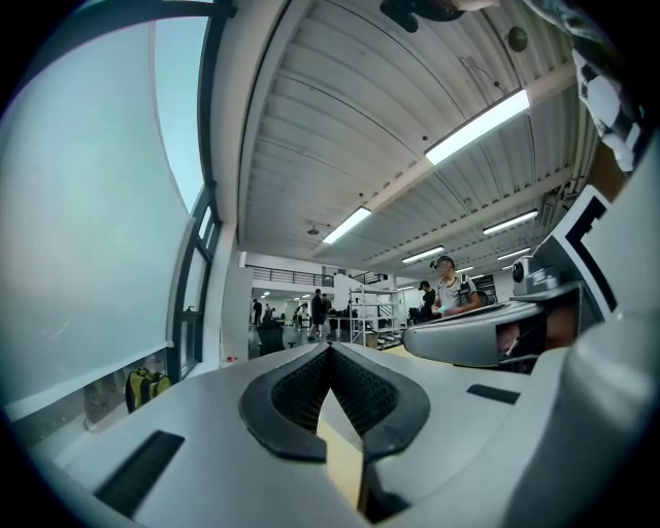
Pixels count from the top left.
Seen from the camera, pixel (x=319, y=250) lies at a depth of 390.9 centimetres.
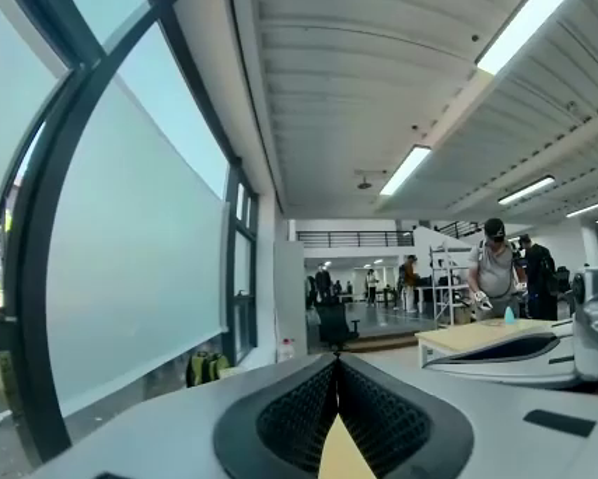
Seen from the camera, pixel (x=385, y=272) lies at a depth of 488.2 centimetres.
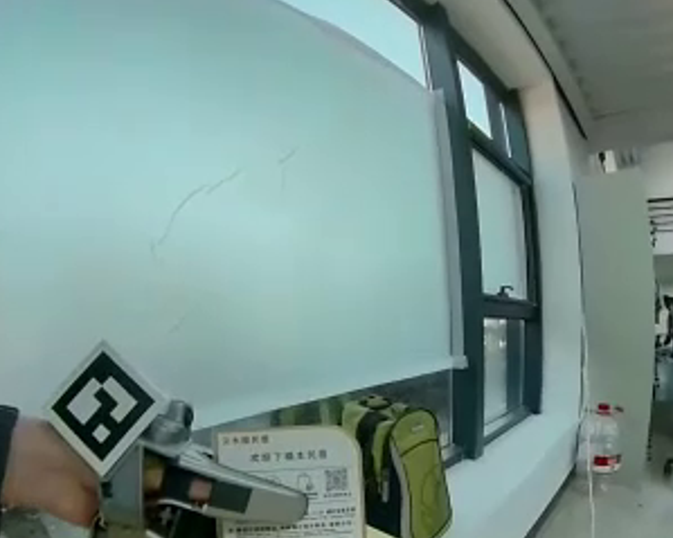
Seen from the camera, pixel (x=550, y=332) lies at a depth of 182.3 centimetres.
